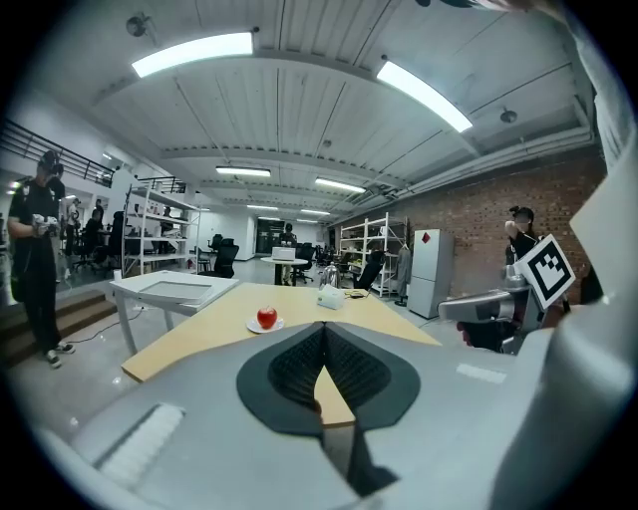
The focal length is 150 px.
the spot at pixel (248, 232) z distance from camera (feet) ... 17.6
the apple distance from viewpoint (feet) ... 1.7
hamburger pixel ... No hamburger visible.
